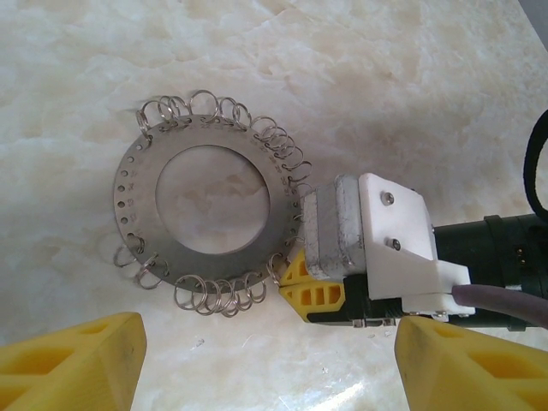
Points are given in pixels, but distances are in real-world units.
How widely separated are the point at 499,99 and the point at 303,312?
42.8 centimetres

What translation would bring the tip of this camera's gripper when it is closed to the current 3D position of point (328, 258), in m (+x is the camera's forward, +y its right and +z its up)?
(0.038, 0.023, 0.015)

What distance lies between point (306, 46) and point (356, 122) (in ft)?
0.31

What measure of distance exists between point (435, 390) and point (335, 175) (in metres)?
0.24

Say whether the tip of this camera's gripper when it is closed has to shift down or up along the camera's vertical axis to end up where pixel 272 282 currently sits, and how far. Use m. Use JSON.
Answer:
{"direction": "down", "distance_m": 0.020}

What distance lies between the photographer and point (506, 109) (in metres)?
0.45

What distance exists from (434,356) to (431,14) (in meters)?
0.51

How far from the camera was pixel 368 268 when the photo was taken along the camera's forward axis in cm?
12.3

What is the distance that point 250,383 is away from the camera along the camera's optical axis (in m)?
0.22

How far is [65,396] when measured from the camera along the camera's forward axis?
6.0 centimetres

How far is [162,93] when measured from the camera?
26.4cm

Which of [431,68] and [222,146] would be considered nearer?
[222,146]

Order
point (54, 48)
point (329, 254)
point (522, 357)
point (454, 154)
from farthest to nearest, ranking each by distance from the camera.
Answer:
point (454, 154) → point (54, 48) → point (329, 254) → point (522, 357)

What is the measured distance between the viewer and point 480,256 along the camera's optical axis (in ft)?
0.54

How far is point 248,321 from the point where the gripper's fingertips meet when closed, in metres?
0.15

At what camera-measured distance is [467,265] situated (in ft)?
0.55

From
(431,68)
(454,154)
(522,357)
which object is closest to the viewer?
(522,357)

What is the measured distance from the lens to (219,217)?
0.25 metres

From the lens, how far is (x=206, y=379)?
0.21m

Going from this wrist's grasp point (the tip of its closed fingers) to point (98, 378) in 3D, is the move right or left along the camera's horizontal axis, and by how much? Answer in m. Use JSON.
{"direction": "left", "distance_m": 0.037}

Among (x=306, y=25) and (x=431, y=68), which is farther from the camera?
(x=431, y=68)

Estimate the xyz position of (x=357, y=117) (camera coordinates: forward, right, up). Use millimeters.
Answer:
(336, 89, 91)

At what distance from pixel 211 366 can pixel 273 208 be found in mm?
121

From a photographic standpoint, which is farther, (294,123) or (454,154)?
(454,154)

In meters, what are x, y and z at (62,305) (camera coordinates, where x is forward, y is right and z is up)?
(0.197, -0.122, -0.057)

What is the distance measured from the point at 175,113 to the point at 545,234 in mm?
246

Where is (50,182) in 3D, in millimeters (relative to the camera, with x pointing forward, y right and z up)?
(215, -140, 16)
